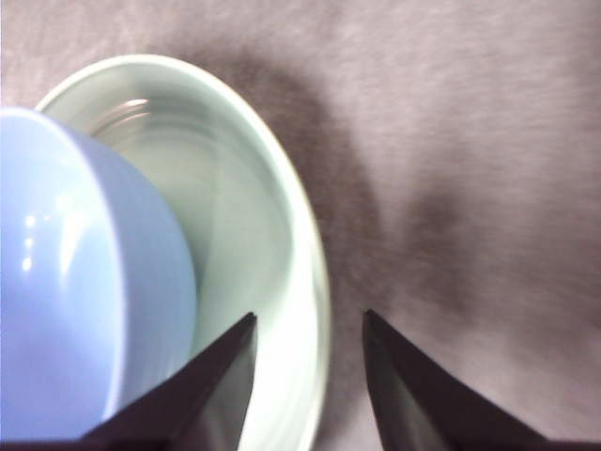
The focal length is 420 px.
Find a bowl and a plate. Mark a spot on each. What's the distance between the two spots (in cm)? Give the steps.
Bowl: pixel (99, 288), depth ~ 18.6 cm
Plate: pixel (222, 171), depth ~ 17.6 cm
Difference in the image plane ~ 7.5 cm
Depth difference = 18.6 - 17.6 = 1.0 cm
Total distance = sqrt(difference in the image plane**2 + depth difference**2) = sqrt(7.5**2 + 1.0**2) = 7.6 cm
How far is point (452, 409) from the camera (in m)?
0.073
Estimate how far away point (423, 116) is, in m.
0.139
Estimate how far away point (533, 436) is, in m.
0.066
